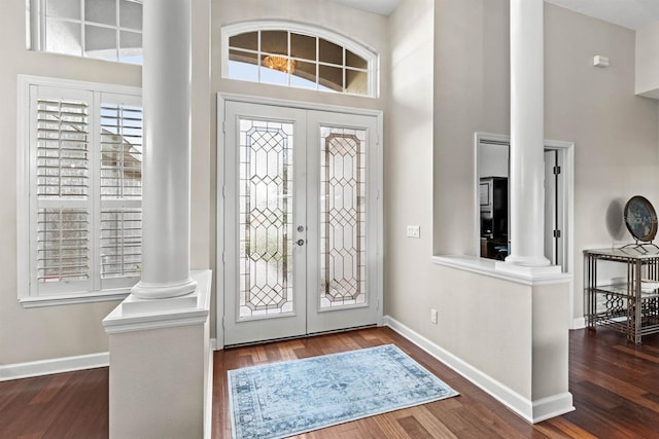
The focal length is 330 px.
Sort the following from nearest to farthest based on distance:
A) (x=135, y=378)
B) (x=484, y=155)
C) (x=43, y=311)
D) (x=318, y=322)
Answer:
(x=135, y=378)
(x=43, y=311)
(x=318, y=322)
(x=484, y=155)

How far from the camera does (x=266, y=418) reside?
2.12 m

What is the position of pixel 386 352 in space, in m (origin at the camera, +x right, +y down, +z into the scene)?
(0.53, 1.23, 3.09)

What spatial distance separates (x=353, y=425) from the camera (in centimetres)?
207

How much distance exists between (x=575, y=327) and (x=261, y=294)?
351 cm

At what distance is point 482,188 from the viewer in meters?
5.30

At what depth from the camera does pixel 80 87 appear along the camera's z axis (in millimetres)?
2699

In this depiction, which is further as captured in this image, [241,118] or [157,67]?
[241,118]

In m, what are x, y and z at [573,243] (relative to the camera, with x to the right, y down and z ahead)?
(2.76, 0.27, 3.76)

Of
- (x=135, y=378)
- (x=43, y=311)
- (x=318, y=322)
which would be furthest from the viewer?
(x=318, y=322)

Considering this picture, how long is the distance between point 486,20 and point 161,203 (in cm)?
350

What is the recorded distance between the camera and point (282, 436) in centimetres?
196

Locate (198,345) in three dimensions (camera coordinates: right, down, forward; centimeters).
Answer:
(-65, 62, 164)

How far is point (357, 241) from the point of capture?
12.2 ft

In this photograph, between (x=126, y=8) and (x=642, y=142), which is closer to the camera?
(x=126, y=8)

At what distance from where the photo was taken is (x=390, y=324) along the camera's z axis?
3750mm

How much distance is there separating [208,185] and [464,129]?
8.02 feet

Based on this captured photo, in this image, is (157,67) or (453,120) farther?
(453,120)

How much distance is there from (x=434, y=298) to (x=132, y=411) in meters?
2.46

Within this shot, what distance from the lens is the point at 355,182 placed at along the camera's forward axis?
12.1ft

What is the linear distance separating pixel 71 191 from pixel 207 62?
59.9 inches

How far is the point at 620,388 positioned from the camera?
8.05ft

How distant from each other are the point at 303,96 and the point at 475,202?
80.5 inches
